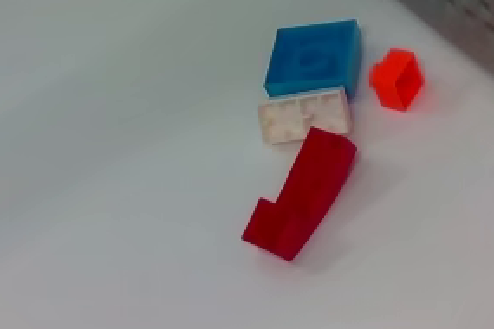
1. Cutting away the image from the bottom up, is the red block at (281, 227) gone before the blue block at (316, 56)?
yes
2. If a level laser beam moves upward across the image from its bottom, which of the white block at (288, 116) or the red block at (281, 227) does it cross first?
the red block
